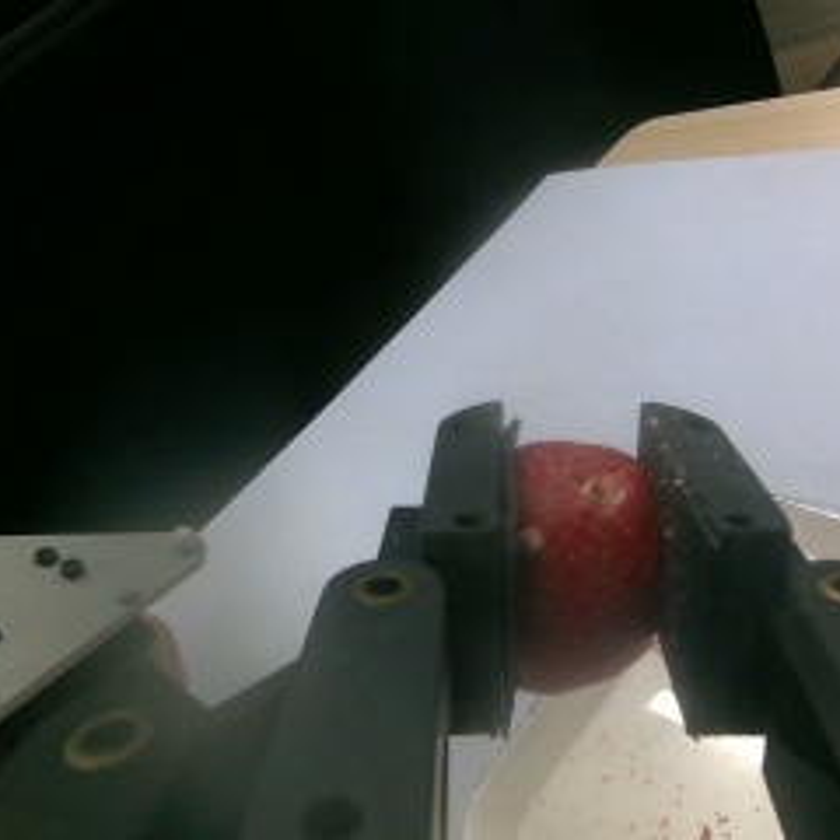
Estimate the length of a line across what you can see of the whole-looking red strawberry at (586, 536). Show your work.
Real size ≈ 2.7 cm
Edges: (585, 445), (590, 683)
Size in the image = sqrt((590 - 585)^2 + (683 - 445)^2) = 238 px
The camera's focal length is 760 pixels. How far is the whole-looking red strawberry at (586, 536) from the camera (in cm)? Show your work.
Depth = focal length * real size / size in the image = 760 * 2.7 / 238 = 8.6 cm
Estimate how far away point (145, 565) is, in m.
0.168
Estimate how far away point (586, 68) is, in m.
1.087
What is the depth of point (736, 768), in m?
0.209
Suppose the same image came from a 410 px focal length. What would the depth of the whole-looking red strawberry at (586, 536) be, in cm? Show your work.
Depth = focal length * real size / size in the image = 410 * 2.7 / 238 = 4.7 cm
